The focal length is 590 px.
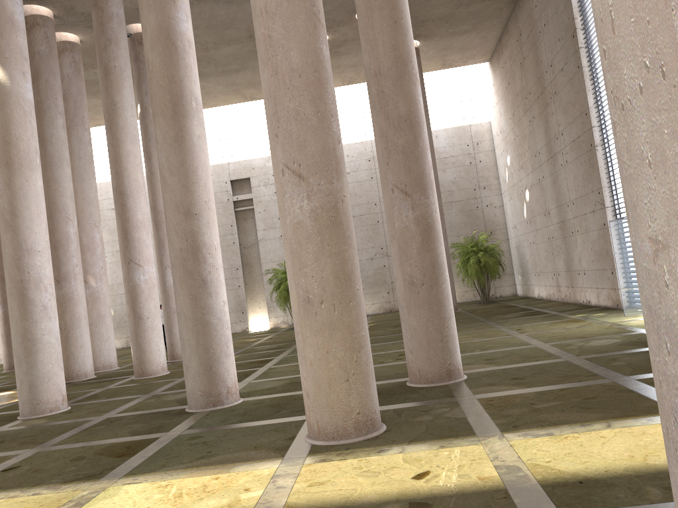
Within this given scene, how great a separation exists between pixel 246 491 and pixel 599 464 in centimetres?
277

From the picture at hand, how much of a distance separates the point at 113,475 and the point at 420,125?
6013 mm

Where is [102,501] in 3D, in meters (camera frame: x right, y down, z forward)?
(-2.07, 2.16, 5.13)

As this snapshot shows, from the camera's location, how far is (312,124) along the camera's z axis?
6.13m

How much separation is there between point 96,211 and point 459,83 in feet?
57.6

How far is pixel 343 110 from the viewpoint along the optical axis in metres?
28.1

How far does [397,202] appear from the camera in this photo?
8.49 meters

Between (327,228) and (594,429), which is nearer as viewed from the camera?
(594,429)

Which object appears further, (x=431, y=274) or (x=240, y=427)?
(x=431, y=274)

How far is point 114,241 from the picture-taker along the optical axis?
94.3ft

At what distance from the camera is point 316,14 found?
6327 mm

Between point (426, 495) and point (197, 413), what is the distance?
5.28m

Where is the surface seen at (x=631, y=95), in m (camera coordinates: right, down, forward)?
(1.09, -0.59, 2.19)

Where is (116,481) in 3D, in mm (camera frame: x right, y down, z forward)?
(-2150, 2202, 5667)

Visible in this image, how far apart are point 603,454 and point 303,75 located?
177 inches

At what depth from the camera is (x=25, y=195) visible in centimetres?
1076

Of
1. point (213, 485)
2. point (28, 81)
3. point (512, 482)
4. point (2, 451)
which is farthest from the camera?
point (28, 81)

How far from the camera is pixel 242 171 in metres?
28.4

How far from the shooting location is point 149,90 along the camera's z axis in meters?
9.27

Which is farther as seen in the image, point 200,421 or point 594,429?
point 200,421

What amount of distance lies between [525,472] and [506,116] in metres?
21.8

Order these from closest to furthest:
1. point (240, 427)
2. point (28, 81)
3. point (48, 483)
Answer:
point (48, 483) → point (240, 427) → point (28, 81)

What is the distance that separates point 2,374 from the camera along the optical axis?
22.3 metres
